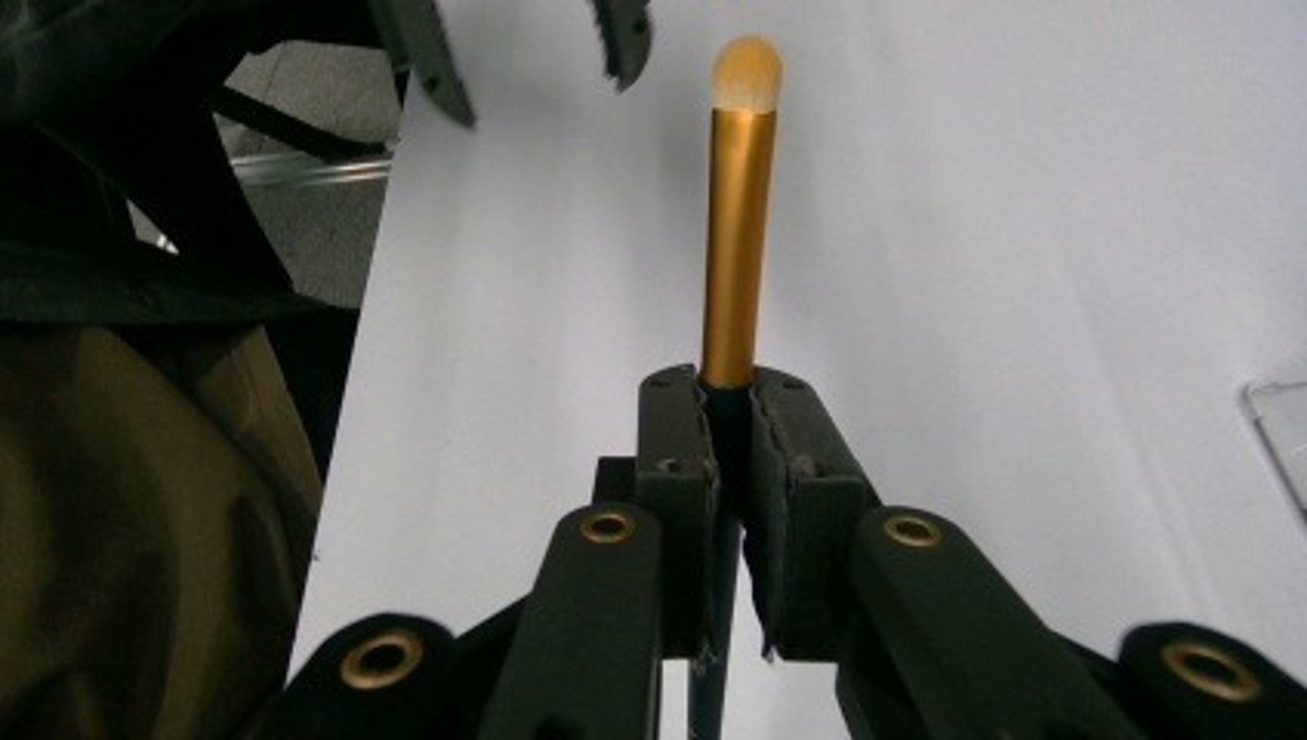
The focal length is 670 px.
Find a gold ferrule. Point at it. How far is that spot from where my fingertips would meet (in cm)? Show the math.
Where the fingertips would meet: at (705, 422), depth ≈ 11.2 cm
Gold ferrule: at (741, 127), depth ≈ 8.0 cm
Forward = object depth − fingertip depth = 8.0 − 11.2 = -3.2 cm
Right of the fingertips ≈ 0.2 cm
Down from the fingertips ≈ -3.8 cm
Distance = √(forward² + right² + down²) = √((-3.2)² + 0.2² + (-3.8)²) = 5.0 cm
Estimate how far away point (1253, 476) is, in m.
0.200
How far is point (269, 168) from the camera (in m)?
1.275
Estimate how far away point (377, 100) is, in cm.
134.1
